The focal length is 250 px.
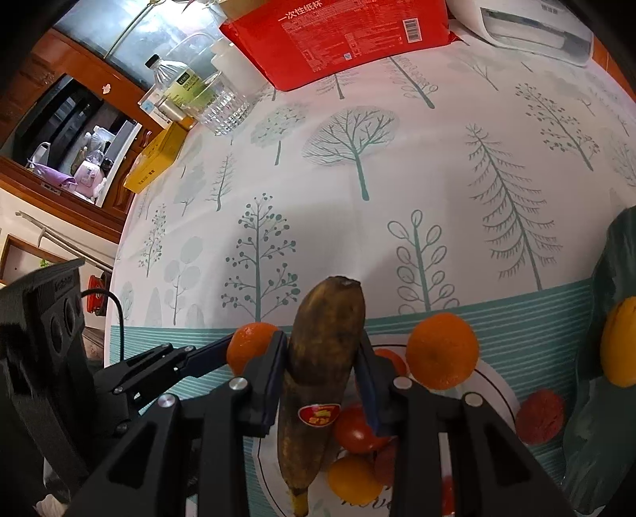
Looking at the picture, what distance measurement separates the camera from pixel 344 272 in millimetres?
171

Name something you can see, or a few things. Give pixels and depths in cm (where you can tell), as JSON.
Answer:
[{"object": "plate", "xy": [496, 381], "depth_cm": 10.7}, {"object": "small yellow-orange fruit", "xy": [352, 479], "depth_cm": 10.3}, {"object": "yellow box", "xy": [155, 160], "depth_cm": 37.4}, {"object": "tomato", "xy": [355, 431], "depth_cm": 11.0}, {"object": "red package", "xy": [346, 35]}, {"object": "red rough-skinned fruit", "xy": [540, 416]}]

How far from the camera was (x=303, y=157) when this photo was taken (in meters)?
0.22

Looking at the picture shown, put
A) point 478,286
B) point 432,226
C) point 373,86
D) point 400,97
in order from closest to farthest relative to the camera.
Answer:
point 478,286 → point 432,226 → point 400,97 → point 373,86

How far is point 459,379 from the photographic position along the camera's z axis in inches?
3.88

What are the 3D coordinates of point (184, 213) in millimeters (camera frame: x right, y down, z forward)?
(-188, -84, 295)

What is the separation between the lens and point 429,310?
0.455ft

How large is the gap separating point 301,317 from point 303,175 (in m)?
0.16

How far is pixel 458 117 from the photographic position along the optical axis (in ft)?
0.53

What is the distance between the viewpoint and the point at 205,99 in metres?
0.27

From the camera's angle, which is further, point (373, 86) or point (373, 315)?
point (373, 86)

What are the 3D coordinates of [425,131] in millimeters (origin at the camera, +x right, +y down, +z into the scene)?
(94, -125, 172)

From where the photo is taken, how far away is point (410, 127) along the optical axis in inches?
7.08

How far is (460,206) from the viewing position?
0.14 meters

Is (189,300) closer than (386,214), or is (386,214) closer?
(386,214)

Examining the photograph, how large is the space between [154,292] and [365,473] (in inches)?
12.69

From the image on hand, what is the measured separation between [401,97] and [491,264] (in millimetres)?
192

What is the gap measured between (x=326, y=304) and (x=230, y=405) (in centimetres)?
5.0
